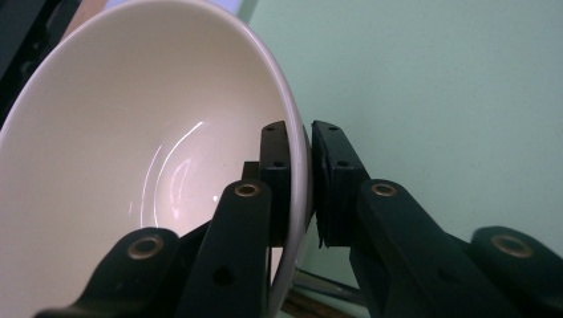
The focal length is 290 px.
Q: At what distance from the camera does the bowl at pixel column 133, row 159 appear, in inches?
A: about 6.8 inches
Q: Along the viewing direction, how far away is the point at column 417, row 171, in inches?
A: about 6.4 inches
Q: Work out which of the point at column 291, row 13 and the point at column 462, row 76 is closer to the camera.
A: the point at column 462, row 76
